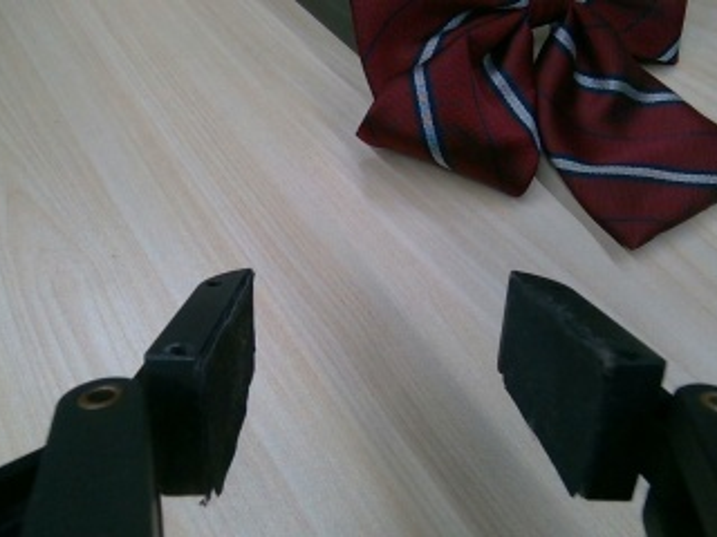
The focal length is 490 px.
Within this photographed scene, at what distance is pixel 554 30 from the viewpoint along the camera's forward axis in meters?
0.175

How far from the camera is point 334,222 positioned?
7.40 inches

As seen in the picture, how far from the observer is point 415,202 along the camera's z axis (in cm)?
18.8

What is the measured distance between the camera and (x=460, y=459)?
0.508ft

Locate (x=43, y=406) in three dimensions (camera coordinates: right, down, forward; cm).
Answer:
(-11.6, 5.1, 17.2)

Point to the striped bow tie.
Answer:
(550, 101)

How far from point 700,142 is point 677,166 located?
14mm

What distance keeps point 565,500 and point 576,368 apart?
0.094m

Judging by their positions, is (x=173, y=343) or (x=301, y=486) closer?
(x=173, y=343)

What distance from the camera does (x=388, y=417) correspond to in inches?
6.35

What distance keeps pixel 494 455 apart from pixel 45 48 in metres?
0.278

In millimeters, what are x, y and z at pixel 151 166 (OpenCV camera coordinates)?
(-90, -44, 205)

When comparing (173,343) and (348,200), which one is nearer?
(173,343)

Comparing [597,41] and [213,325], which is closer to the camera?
[213,325]

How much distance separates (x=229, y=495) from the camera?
0.156m

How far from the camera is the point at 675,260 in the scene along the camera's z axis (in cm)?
17.1

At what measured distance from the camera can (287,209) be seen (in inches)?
7.56
